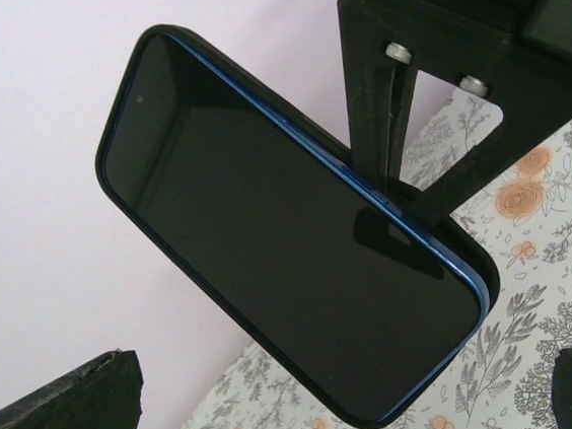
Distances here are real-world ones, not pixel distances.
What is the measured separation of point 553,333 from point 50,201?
377 millimetres

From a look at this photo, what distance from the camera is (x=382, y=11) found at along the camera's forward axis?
104mm

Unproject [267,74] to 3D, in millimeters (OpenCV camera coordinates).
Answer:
(-16, -125, 397)

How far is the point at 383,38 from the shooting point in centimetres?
10.8

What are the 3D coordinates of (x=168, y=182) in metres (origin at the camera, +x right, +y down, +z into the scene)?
(-0.044, -0.012, 0.172)

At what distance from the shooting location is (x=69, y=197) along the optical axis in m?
0.360

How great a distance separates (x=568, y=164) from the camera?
1.098 ft

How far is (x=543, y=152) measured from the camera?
35.9 centimetres

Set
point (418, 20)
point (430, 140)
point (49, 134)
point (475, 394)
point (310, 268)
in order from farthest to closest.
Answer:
1. point (430, 140)
2. point (49, 134)
3. point (475, 394)
4. point (310, 268)
5. point (418, 20)

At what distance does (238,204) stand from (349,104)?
55 millimetres

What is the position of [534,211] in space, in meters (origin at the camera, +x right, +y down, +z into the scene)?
(0.200, -0.003, 0.332)

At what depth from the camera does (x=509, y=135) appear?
10.1cm

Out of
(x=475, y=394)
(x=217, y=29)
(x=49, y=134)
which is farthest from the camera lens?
(x=217, y=29)

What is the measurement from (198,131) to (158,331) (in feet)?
1.057

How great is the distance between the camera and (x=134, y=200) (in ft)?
0.600

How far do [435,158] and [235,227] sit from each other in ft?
1.113

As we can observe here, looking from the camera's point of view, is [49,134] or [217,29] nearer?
[49,134]

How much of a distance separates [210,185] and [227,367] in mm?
369

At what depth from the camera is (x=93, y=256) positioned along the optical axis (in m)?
0.384

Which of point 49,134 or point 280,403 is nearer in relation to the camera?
point 49,134

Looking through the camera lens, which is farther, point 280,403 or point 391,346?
point 280,403

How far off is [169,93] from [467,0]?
106 mm

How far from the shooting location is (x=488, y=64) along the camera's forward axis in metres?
0.095
